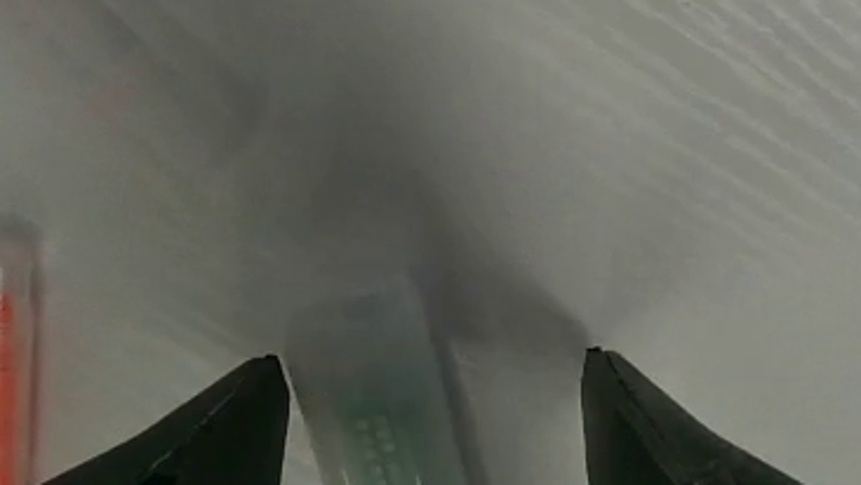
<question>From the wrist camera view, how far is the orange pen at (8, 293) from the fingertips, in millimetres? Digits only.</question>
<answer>70</answer>
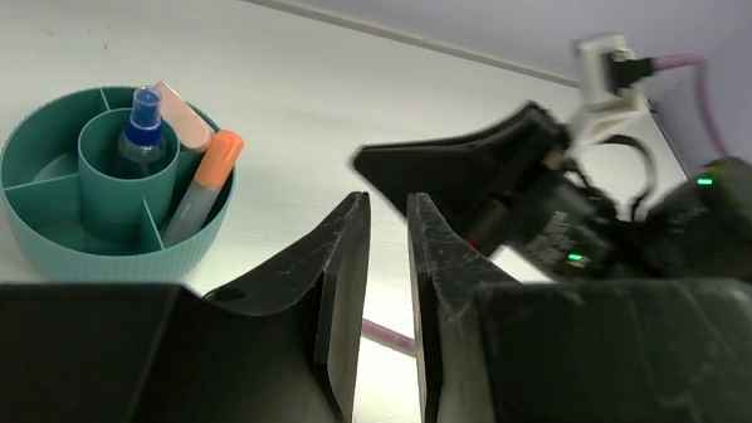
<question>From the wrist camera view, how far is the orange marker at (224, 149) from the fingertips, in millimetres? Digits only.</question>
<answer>254</answer>
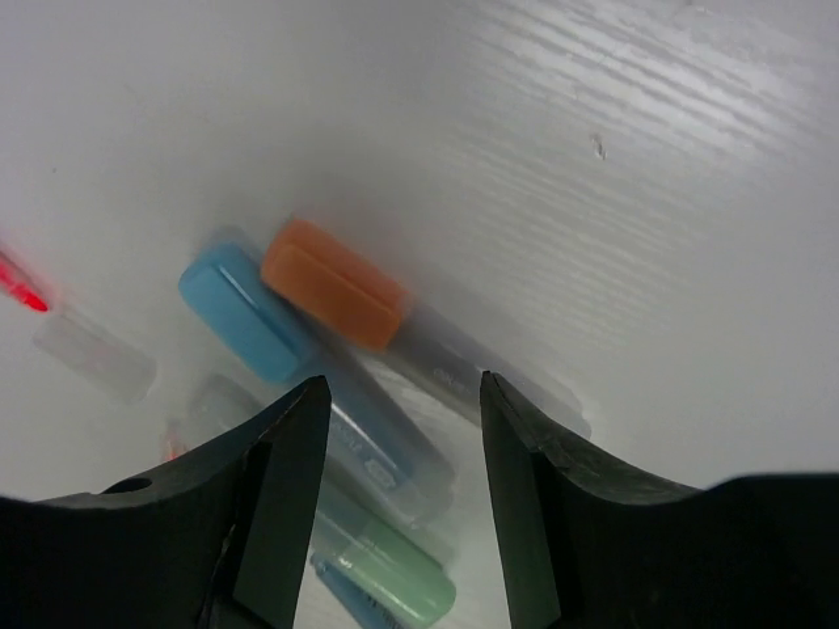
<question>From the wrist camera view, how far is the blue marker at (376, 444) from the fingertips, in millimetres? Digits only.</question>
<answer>45</answer>
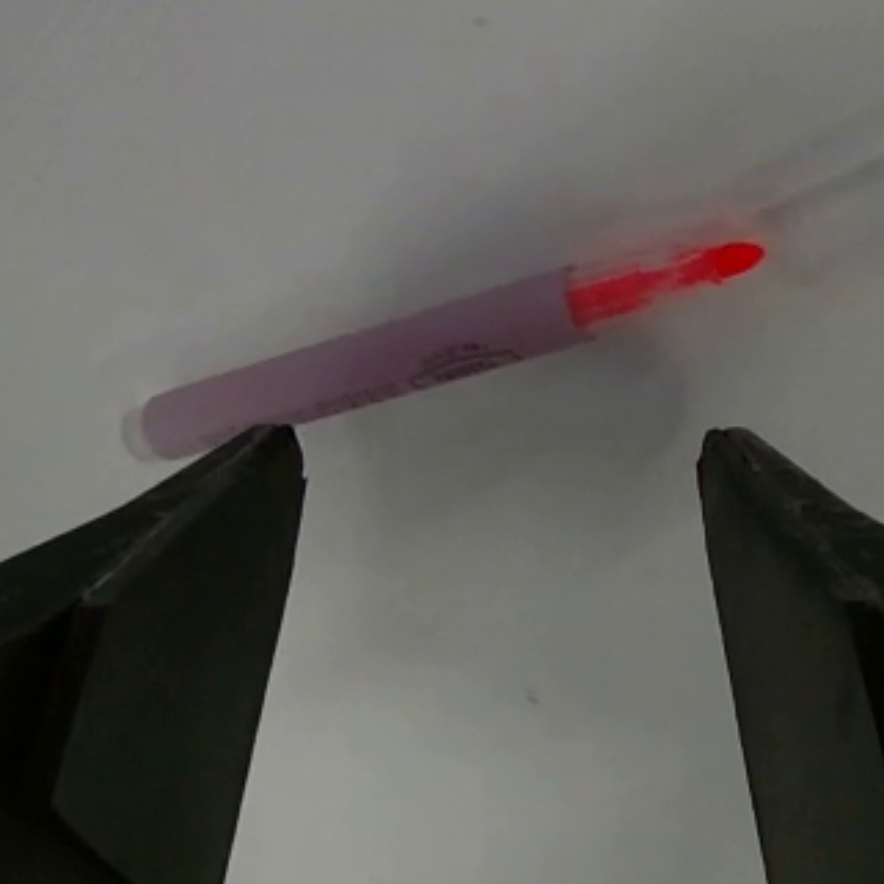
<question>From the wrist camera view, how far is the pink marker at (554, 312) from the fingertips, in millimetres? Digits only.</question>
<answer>21</answer>
